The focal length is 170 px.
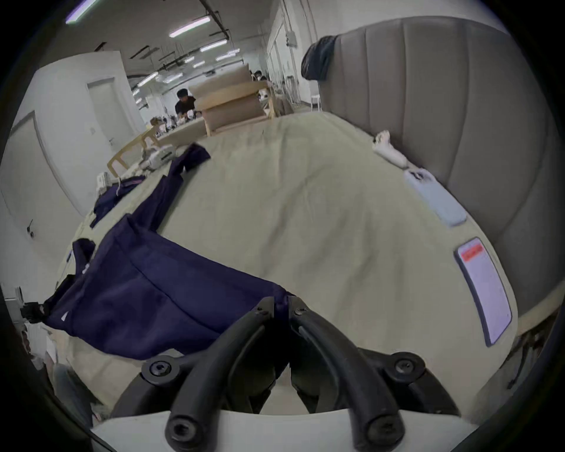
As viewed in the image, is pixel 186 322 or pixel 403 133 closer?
pixel 186 322

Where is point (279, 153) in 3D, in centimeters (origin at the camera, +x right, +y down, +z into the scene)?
(-0.9, -19.6, 42.2)

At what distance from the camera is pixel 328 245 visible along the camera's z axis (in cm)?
21.3

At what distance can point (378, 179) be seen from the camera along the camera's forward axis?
11.17 inches

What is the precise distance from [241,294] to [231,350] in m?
0.118

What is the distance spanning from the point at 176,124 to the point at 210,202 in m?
2.882

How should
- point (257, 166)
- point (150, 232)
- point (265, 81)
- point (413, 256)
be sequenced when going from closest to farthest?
point (413, 256)
point (150, 232)
point (257, 166)
point (265, 81)

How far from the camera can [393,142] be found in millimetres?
344

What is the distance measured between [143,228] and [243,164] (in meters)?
0.298

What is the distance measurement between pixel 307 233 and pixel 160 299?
230mm

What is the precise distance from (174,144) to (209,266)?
7.102 ft

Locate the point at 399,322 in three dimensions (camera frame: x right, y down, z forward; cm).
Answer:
(12.6, 10.3, 13.1)

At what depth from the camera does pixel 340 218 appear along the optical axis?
0.786 ft

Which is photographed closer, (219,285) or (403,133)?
(219,285)

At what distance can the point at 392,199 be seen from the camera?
0.244 m

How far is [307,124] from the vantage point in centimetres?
57.0

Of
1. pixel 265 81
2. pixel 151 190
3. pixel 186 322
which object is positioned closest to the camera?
pixel 186 322

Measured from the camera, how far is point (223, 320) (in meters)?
0.150

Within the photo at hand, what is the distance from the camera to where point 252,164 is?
40.2 cm

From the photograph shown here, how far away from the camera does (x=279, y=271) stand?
0.665ft

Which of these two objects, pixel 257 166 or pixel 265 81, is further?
pixel 265 81

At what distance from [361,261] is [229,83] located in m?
1.113

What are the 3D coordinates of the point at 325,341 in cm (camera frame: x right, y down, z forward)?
(1.8, 5.0, 6.0)
